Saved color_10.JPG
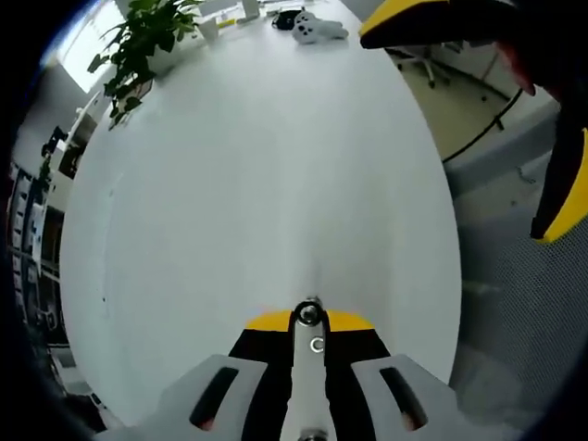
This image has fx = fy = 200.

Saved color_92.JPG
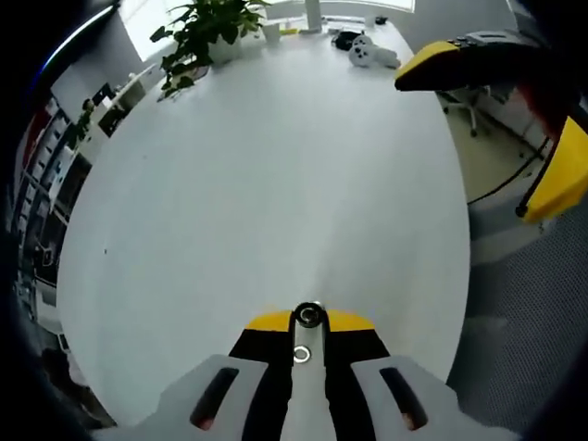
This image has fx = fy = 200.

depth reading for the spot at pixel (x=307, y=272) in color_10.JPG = 7.7 in
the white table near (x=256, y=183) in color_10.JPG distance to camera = 9.0 in
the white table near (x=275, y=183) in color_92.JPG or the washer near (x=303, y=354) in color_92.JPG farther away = the white table
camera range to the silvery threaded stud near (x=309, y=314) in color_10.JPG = 4.8 in
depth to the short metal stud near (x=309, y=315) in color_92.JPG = 4.7 in
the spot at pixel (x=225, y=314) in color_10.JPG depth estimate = 7.7 in
